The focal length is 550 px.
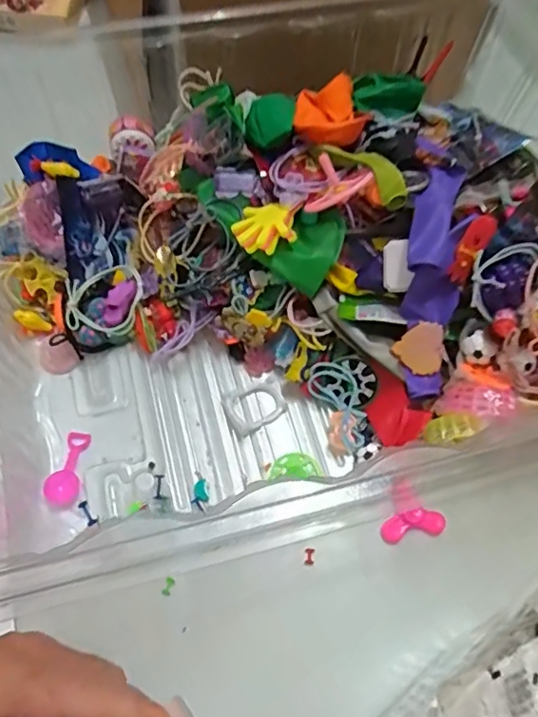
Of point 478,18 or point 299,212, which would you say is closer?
point 299,212

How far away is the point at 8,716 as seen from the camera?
0.229 meters

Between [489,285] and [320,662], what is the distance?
245mm

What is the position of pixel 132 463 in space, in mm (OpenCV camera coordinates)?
(-90, 69, 365)

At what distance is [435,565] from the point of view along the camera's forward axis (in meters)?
0.347

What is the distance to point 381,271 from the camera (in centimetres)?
36.1

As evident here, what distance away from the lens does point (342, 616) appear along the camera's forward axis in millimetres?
339

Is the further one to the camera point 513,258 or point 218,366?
point 218,366

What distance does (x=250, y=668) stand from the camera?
12.79 inches

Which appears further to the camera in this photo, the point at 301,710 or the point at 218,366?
the point at 218,366

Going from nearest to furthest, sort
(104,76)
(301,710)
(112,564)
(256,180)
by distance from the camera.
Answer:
(112,564) → (301,710) → (256,180) → (104,76)

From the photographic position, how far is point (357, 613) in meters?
0.339

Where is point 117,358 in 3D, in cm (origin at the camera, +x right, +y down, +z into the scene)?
(-10.9, 0.0, 39.8)

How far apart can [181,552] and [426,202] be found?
25.0cm

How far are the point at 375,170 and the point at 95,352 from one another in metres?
0.229

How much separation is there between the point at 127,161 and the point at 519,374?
309mm

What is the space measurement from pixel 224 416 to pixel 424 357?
13.9 cm

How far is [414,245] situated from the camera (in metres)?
0.334

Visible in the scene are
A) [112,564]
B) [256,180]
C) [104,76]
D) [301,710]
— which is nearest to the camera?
[112,564]

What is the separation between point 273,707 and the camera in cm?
31.9

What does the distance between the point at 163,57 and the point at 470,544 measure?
0.387 metres

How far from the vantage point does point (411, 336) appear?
1.161 feet

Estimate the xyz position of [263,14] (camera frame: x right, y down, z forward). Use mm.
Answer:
(-4, -237, 380)
